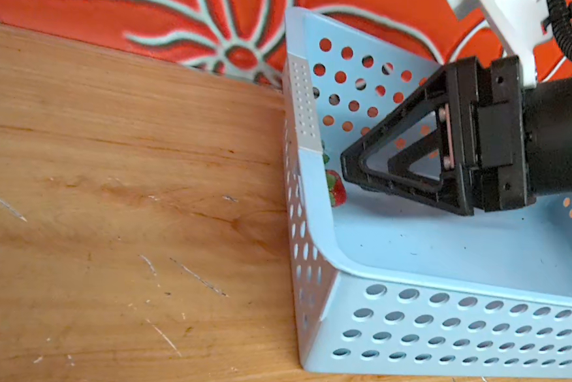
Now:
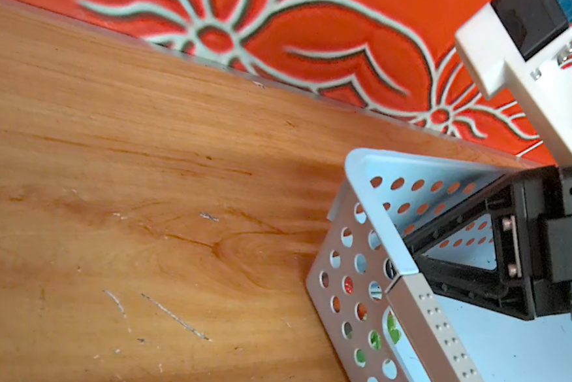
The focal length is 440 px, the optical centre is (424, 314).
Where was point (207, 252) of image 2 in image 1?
[227, 226]
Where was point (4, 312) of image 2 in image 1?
[59, 269]
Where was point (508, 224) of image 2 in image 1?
moved
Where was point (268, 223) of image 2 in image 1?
[282, 203]
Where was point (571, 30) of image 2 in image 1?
moved
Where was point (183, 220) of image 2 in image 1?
[207, 201]
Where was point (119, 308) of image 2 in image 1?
[150, 268]
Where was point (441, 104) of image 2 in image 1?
hidden
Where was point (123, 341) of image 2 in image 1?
[152, 293]
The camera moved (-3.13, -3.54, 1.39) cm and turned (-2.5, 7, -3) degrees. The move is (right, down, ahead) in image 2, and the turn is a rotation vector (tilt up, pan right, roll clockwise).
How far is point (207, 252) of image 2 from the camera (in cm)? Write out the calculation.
Match in image 1: (227, 226)
Lens distortion: small, but non-square pixels can throw off triangulation
Depth by eye ≈ 22.4 cm
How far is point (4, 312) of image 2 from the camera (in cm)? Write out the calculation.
Match in image 1: (59, 269)
Lens distortion: small
With the camera's turn undone = (59, 269) rotated by (2.5, -7, 3) degrees = (-42, 220)
Parallax in y = 220 − 312 = -92 px
Pixels from centre = 220 − 314 = -94 px
Depth = (focal length × move down − pixels from centre × move ahead) / parallax = (440 × (-3.54) − (-94) × 1.39) / (-92) = (-1557.6 − (-130.66)) / (-92) = -1426.94 / (-92) = 15.5 cm
